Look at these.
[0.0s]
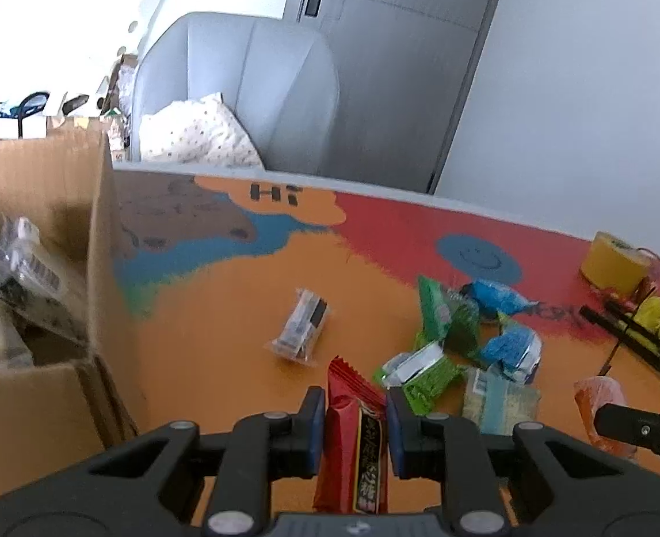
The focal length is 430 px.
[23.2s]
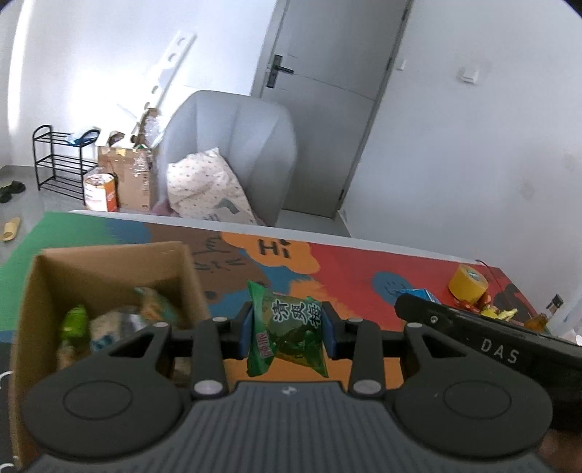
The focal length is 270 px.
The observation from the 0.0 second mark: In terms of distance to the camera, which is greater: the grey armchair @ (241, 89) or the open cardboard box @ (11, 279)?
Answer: The grey armchair
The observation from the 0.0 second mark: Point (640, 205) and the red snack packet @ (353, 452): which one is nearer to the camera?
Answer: The red snack packet @ (353, 452)
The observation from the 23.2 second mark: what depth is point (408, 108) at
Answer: 133.4 centimeters
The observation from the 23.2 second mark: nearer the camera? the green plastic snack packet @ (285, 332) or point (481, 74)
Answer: The green plastic snack packet @ (285, 332)
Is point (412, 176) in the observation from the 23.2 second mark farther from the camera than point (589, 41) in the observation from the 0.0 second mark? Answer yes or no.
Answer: Yes
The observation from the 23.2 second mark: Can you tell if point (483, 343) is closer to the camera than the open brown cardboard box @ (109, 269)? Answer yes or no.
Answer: Yes
